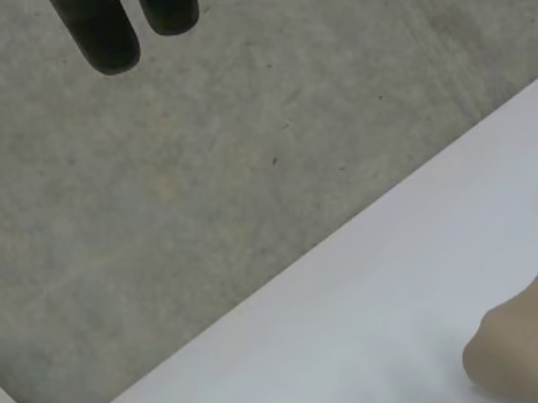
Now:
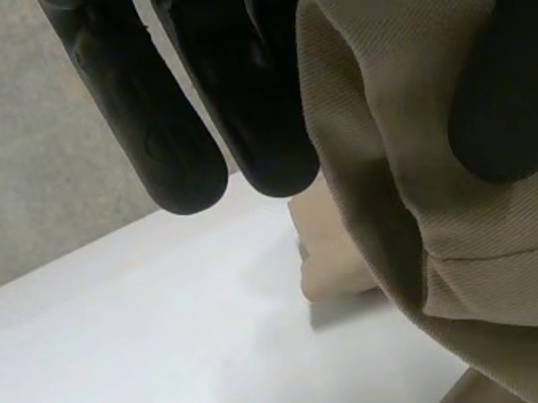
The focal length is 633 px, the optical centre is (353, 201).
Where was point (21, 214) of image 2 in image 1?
[136, 315]
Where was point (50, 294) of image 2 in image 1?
[186, 390]
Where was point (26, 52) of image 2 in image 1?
[117, 163]
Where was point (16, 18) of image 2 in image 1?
[104, 134]
